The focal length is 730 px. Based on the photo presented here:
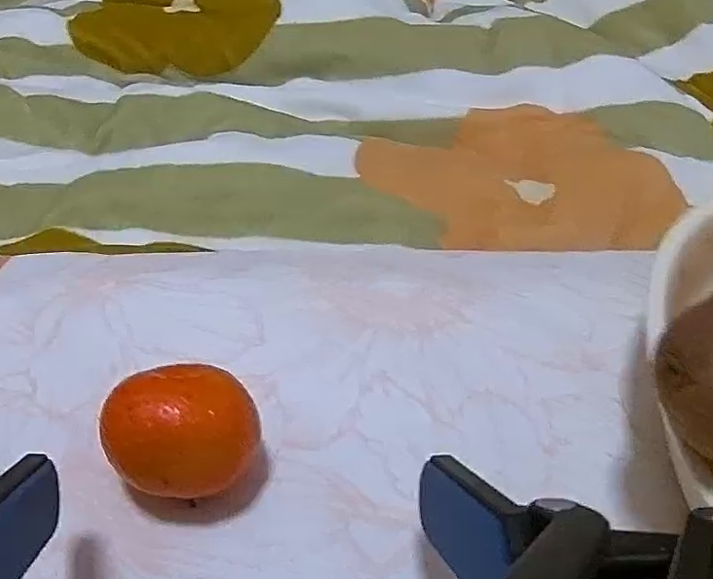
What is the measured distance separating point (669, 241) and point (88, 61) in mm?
684

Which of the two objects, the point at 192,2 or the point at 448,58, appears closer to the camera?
the point at 448,58

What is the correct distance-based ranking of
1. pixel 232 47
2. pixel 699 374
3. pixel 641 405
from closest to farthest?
pixel 699 374 → pixel 641 405 → pixel 232 47

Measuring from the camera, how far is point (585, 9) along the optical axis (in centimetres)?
87.3

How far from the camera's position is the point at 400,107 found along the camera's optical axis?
2.169 feet

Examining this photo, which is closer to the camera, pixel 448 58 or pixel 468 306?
pixel 468 306

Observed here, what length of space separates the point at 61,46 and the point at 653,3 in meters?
0.73

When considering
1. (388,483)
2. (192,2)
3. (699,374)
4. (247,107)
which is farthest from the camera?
(192,2)

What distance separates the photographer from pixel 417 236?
1.753 feet

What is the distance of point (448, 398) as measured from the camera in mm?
208

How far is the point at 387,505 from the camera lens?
0.18 m

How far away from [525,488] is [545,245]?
371 mm

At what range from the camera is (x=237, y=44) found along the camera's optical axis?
0.72 m

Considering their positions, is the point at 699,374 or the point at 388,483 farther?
the point at 388,483

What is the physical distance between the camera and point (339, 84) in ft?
2.23

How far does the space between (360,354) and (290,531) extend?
0.06 meters

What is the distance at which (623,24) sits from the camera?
847 mm

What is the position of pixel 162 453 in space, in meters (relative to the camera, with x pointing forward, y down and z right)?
(0.162, 0.039, -0.045)

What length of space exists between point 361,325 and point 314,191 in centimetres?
34.0

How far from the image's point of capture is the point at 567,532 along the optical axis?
0.09 meters

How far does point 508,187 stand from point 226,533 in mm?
464

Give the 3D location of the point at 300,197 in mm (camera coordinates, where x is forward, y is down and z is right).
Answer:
(550, -70, -42)

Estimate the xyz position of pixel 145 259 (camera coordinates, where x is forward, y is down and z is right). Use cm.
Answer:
(25.1, -1.1, -7.5)
